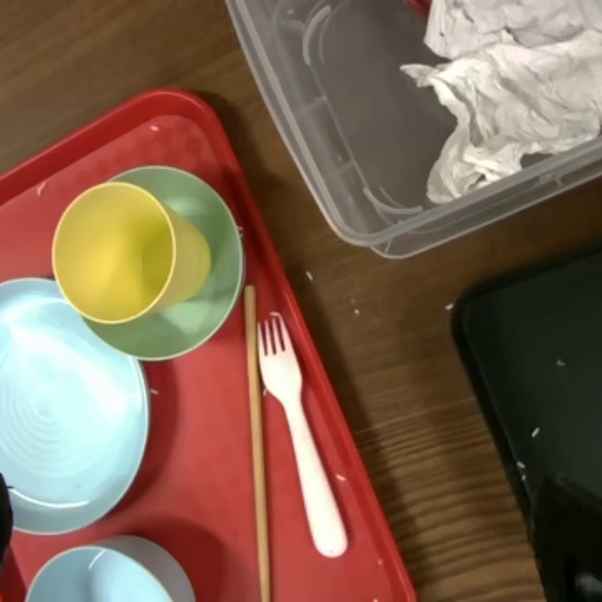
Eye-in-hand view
The forward distance from the fingertips along the approach axis to the black tray seen at (x=554, y=325) is eight inches.
From the hand's current position, the black tray seen at (x=554, y=325) is to the right.
Along where the gripper points, the separation between its tips and the green saucer seen at (x=171, y=331) is nine inches.
With the gripper as reference, the green saucer seen at (x=171, y=331) sits to the left.
